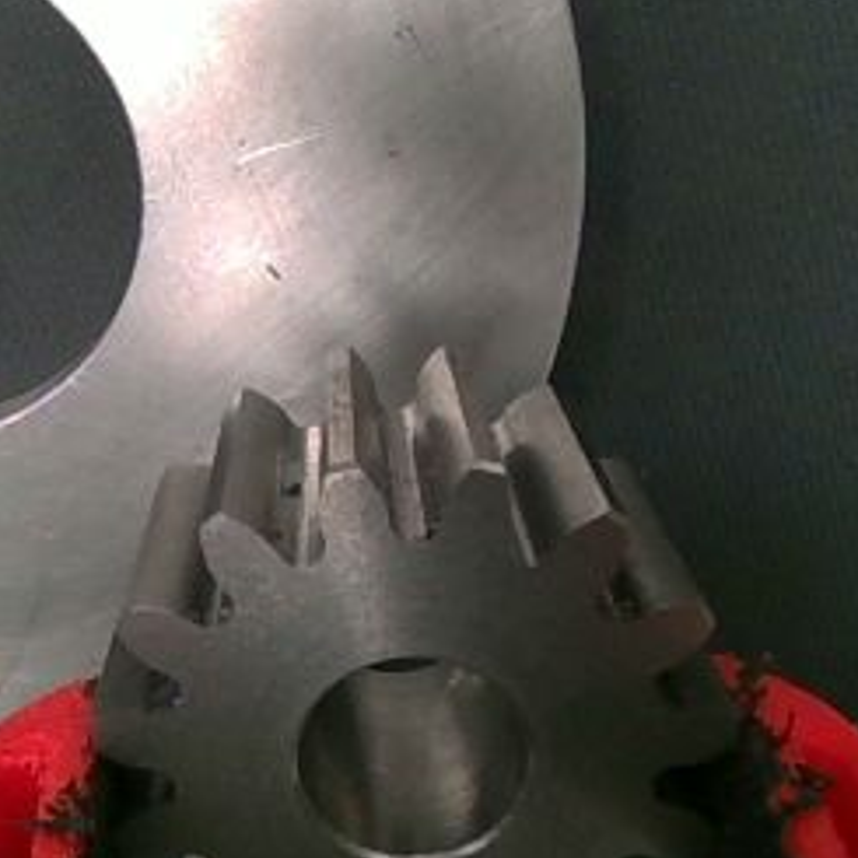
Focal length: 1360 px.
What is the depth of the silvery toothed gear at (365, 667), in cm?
8.4
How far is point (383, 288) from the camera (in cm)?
13.4
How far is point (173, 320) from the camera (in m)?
0.135
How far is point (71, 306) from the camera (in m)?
0.139
